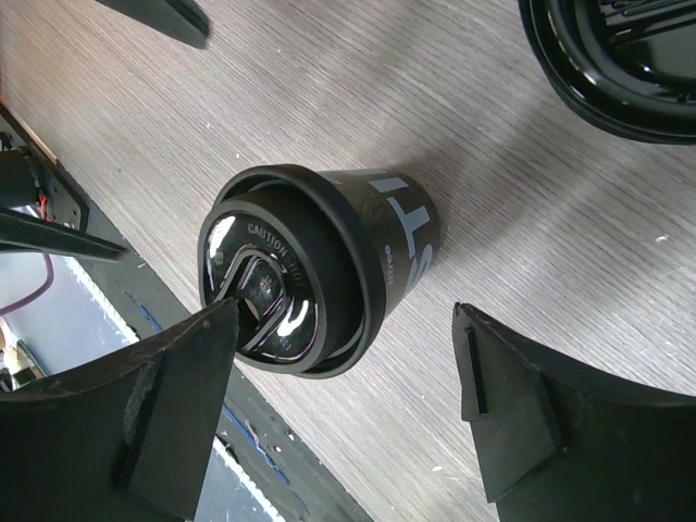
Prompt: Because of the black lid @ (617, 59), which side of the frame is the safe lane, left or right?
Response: Left.

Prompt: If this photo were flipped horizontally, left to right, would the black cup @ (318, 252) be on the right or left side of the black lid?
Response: Right.

